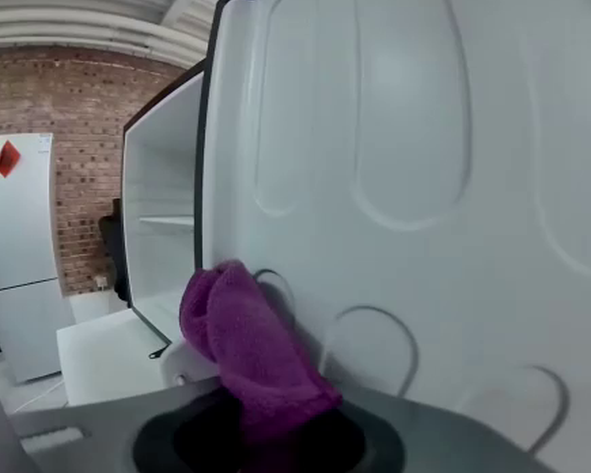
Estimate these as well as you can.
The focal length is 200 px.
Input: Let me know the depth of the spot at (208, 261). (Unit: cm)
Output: 11.8 centimeters
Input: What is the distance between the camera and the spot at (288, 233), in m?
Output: 0.097 meters
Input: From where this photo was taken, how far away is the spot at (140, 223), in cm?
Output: 39.1 centimeters
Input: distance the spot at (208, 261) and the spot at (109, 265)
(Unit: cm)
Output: 191.8 centimeters
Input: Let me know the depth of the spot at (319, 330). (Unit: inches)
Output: 3.5 inches
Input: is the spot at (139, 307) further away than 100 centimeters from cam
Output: Nope
